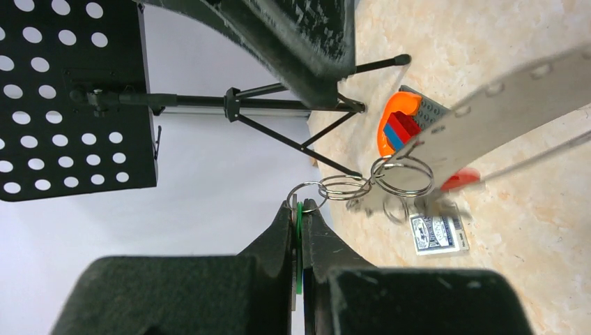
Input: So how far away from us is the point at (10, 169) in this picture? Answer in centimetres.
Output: 51.5 centimetres
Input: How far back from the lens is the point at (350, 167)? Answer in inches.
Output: 29.0 inches
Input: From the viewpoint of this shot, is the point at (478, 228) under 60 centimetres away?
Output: Yes
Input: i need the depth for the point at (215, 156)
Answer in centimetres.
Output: 89.8 centimetres
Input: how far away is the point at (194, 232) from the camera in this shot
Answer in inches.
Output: 30.3 inches
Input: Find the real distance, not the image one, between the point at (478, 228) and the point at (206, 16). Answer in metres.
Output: 0.410 metres
